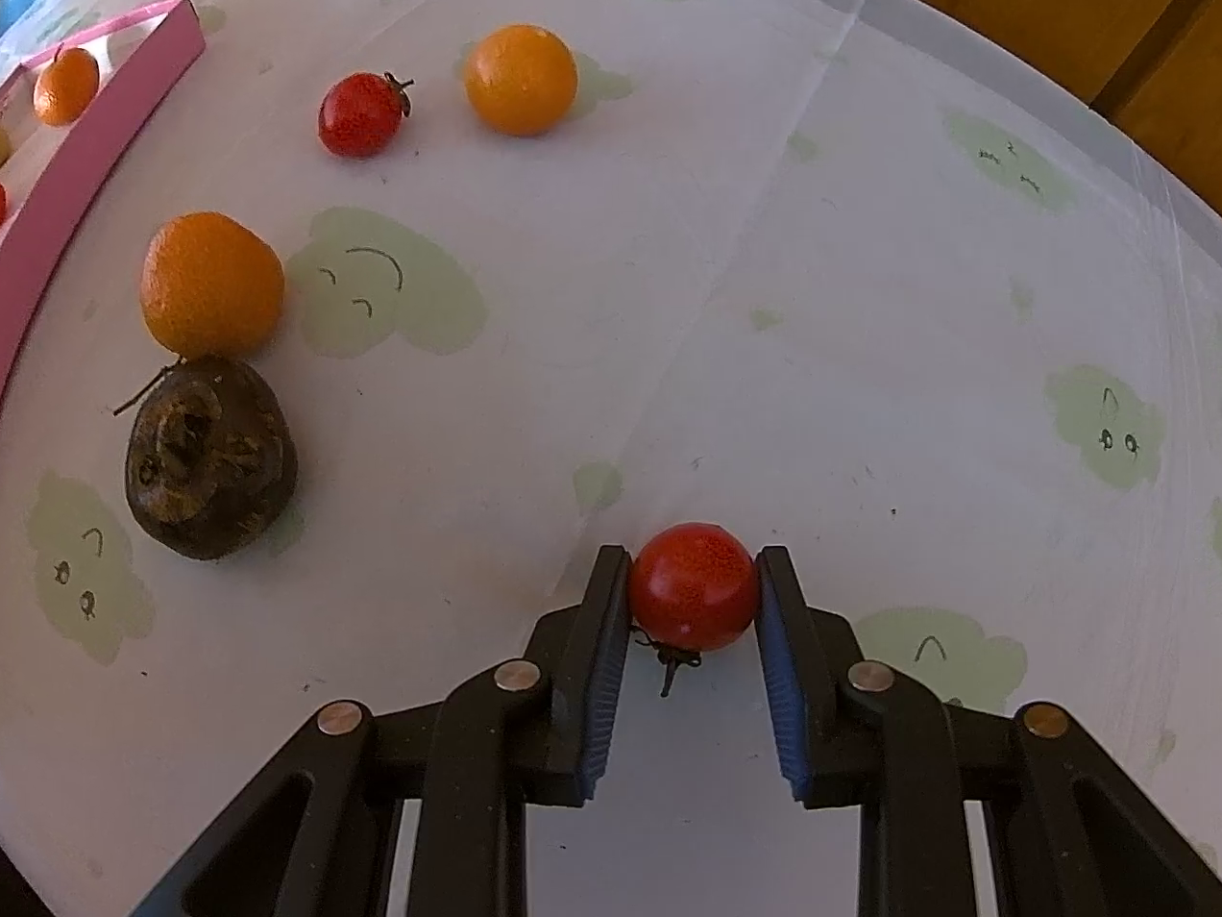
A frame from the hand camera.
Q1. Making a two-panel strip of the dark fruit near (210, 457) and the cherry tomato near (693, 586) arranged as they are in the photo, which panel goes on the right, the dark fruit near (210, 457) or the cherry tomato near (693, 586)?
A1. the cherry tomato

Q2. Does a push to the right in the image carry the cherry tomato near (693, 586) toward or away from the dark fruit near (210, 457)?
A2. away from

